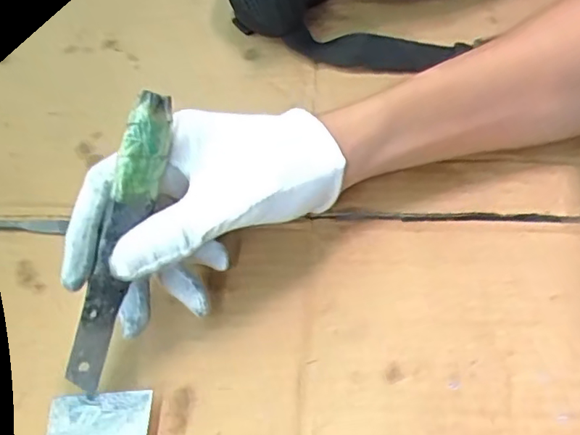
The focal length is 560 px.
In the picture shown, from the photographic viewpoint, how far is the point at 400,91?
0.311 metres

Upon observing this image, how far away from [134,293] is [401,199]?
0.162 meters

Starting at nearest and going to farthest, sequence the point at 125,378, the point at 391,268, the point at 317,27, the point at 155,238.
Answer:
the point at 155,238
the point at 125,378
the point at 391,268
the point at 317,27

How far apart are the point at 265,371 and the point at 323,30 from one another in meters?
0.283

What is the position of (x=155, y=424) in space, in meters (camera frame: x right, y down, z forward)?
(-0.064, 0.099, 0.269)

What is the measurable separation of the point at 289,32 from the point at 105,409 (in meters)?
0.292

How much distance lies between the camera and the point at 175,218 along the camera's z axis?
26.2cm

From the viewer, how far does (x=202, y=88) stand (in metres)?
0.424

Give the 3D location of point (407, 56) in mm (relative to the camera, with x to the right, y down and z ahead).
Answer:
(84, -115, 402)

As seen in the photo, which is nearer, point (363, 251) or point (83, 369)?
point (83, 369)

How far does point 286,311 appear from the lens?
11.82 inches

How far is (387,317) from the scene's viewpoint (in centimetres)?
29.6

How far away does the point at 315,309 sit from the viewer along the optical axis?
0.301 metres

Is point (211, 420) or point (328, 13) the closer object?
point (211, 420)

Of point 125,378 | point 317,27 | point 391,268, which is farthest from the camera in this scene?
point 317,27

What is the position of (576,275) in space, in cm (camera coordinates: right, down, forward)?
(15.3, 3.1, 30.1)

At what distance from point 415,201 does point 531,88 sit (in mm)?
89

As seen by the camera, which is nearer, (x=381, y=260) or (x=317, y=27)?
(x=381, y=260)

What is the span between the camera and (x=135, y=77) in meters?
0.434

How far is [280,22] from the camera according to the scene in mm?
428

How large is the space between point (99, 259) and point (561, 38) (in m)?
0.276

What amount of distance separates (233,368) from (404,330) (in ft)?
0.295

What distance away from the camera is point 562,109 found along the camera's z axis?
0.322m
